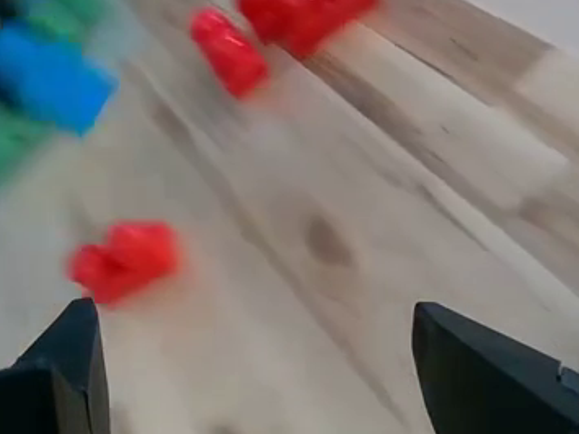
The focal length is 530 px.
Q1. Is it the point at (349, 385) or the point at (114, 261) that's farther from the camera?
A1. The point at (114, 261)

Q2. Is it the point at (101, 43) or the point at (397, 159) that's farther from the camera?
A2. The point at (101, 43)

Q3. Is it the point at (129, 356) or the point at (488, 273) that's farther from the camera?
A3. The point at (129, 356)

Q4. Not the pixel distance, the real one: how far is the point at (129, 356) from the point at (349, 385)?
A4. 14.6 cm

